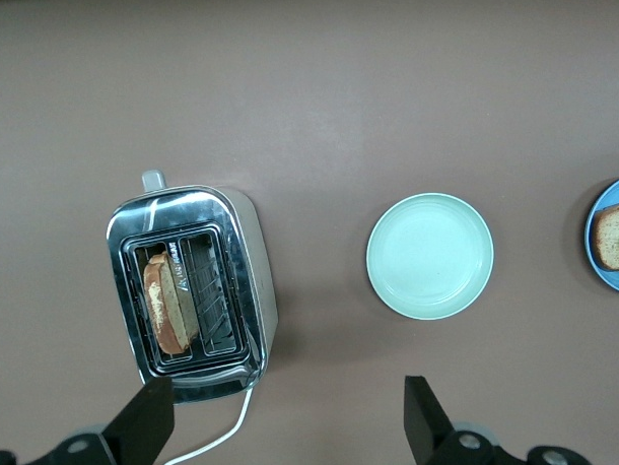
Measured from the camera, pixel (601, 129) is 61 cm away.
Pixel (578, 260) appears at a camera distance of 63 cm.
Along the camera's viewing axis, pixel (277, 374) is 64 cm out.
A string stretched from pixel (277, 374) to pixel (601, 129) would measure 65 cm.
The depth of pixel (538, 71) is 60 cm.
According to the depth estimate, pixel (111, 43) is 59 cm from the camera.
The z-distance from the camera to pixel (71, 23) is 59 cm.
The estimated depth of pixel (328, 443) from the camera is 65 cm.
